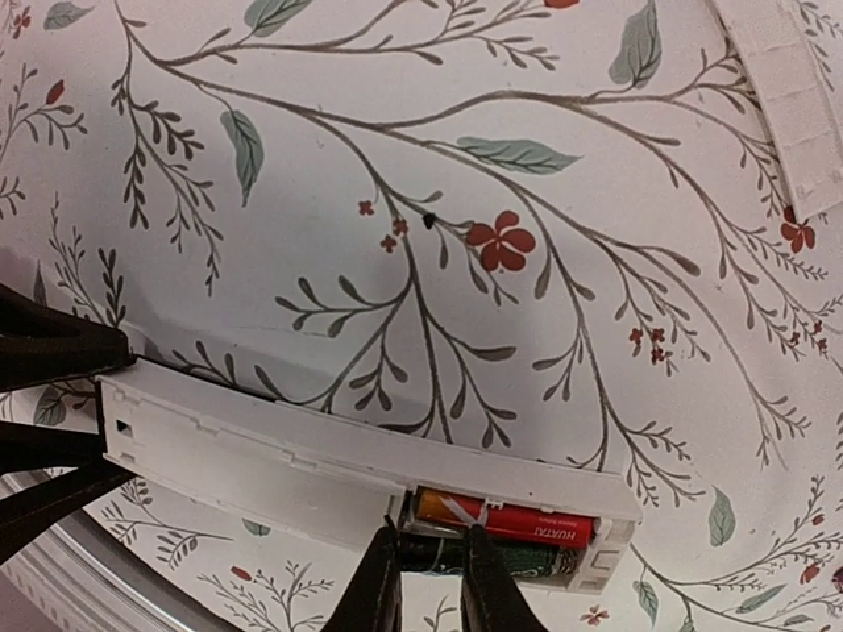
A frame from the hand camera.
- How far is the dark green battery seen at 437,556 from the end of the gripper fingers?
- roughly 12 millimetres
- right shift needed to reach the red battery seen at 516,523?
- yes
